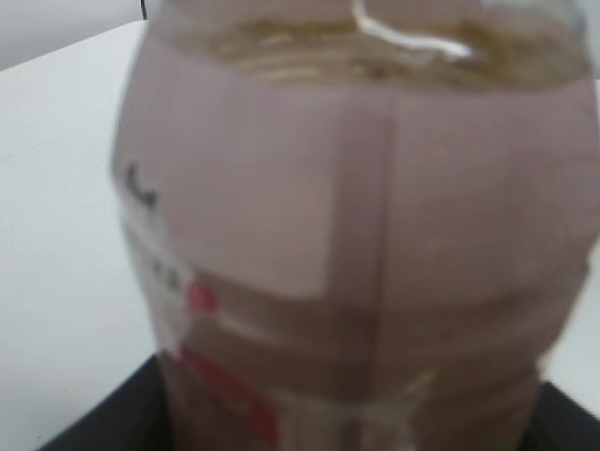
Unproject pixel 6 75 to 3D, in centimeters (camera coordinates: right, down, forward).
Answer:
(-23.5, -12.1, 46.6)

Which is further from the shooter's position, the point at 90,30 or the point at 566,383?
the point at 90,30

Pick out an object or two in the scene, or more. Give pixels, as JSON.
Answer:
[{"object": "bottle", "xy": [353, 224]}]

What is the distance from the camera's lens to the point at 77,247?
0.936ft

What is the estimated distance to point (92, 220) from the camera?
1.000 ft

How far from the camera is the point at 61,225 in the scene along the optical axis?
0.300 metres

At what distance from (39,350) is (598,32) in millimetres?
453

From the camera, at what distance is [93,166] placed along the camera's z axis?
13.82 inches

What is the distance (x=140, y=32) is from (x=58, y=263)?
1.164 ft

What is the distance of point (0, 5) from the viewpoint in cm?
50.2

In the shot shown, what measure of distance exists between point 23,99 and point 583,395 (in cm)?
40.6

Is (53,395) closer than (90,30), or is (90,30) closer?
(53,395)

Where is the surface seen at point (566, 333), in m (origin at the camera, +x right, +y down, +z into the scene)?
(0.111, 0.045, 0.239)

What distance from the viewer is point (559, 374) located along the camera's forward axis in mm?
221

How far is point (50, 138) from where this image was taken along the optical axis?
1.244 feet

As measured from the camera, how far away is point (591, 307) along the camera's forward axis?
9.89 inches

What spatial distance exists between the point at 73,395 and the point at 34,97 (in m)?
0.293

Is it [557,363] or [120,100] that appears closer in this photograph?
[557,363]
